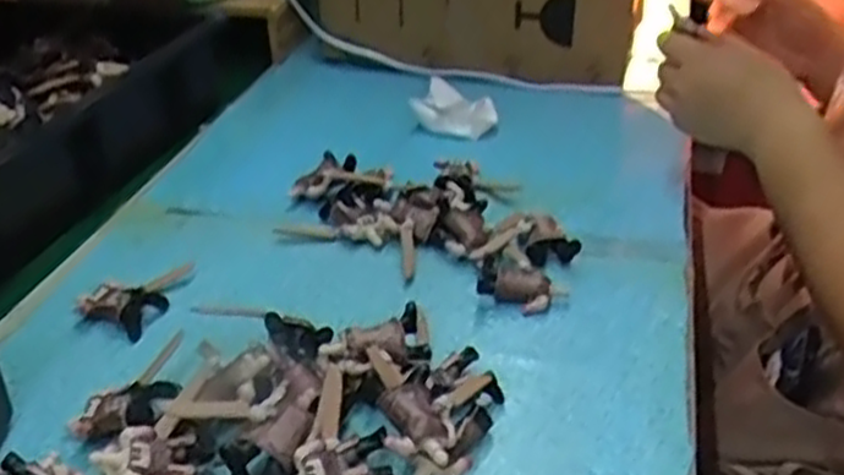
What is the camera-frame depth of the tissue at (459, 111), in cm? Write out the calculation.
Edge pixels: (410, 98), (490, 130)
True size parallel to the image plane ~ 7.8 cm
Size in the image = sqrt((490 - 410)**2 + (130 - 98)**2) = 86 px
Focal length ~ 870 px
Depth = focal length * true size / size in the image = 870 * 7.8 / 86 = 78.9 cm
